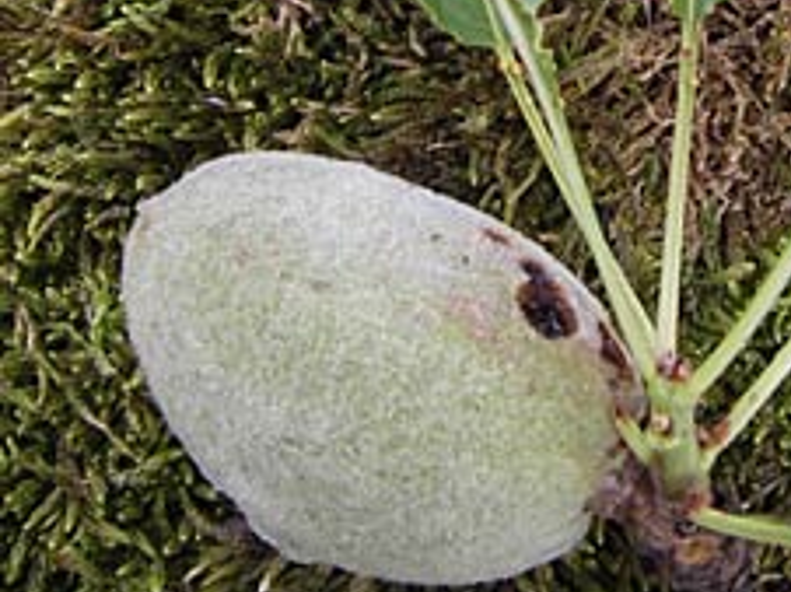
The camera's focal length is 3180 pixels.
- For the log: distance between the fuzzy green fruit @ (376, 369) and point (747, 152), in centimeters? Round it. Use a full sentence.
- In the real scene, the fuzzy green fruit @ (376, 369) and point (747, 152) are separated by 5 cm, point to point.
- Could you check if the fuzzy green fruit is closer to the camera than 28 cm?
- Yes.
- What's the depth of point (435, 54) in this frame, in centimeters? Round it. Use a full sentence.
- By my estimate, point (435, 54) is 26 cm from the camera.
